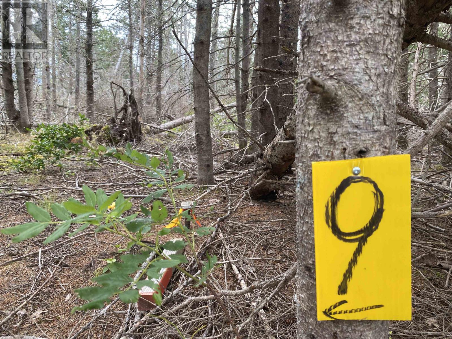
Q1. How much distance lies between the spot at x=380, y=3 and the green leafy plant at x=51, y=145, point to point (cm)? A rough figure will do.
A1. 450

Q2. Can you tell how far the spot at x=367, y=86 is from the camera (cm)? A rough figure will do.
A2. 129

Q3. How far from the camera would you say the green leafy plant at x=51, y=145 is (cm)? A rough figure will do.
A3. 451

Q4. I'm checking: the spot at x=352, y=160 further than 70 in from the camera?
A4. no

